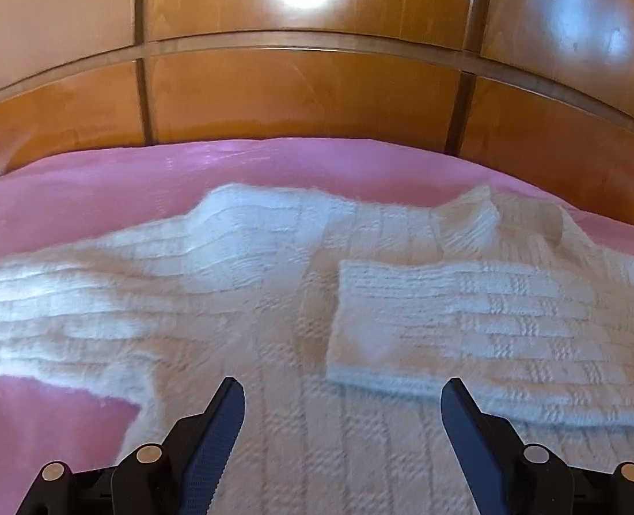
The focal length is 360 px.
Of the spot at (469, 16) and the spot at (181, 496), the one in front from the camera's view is the spot at (181, 496).
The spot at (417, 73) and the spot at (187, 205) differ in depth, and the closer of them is the spot at (187, 205).
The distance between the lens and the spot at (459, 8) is 0.301m.
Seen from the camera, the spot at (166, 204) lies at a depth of 0.298m.
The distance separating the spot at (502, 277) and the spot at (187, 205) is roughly 0.258m.
